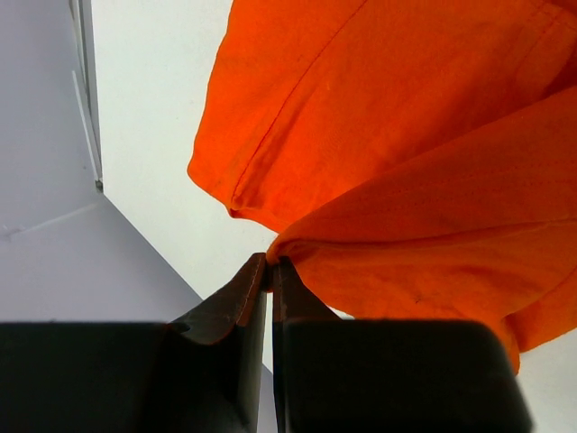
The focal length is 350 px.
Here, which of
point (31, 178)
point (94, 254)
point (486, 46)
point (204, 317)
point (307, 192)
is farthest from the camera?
point (94, 254)

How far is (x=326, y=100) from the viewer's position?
0.198 meters

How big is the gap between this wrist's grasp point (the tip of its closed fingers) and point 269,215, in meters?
0.140

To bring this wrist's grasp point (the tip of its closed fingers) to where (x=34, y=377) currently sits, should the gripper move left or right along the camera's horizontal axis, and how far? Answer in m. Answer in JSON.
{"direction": "left", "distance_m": 0.017}

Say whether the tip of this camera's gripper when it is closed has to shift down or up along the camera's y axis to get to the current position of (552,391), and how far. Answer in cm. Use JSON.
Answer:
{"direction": "down", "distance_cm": 8.3}

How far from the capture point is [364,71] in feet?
0.570

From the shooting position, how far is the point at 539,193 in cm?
14.9

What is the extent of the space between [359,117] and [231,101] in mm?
91

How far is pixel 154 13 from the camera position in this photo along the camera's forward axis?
266mm

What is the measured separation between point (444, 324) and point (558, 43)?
14.5cm

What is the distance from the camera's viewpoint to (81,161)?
50.8cm

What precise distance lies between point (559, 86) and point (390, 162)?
0.257 feet

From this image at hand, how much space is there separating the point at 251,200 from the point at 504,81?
17.9 centimetres

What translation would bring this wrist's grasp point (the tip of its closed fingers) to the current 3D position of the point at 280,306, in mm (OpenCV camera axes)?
(4, 4, -60)

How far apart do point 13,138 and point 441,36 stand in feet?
1.555

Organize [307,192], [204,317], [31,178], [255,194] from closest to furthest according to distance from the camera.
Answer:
1. [204,317]
2. [307,192]
3. [255,194]
4. [31,178]

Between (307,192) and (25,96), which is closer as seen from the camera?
(307,192)

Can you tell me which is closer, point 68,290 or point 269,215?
point 269,215

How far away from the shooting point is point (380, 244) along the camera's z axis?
0.553ft

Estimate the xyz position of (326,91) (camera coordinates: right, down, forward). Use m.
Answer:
(0.023, -0.072, 0.194)

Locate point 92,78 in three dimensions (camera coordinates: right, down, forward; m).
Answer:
(-0.227, -0.169, 0.410)

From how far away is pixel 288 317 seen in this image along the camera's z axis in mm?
80

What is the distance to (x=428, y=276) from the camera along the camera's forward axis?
224 millimetres

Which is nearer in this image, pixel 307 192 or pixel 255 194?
pixel 307 192

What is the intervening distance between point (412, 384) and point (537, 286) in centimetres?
19.6

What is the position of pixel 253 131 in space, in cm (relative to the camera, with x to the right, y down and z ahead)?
(-2.2, -6.3, 24.4)

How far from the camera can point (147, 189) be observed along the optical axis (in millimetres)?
419
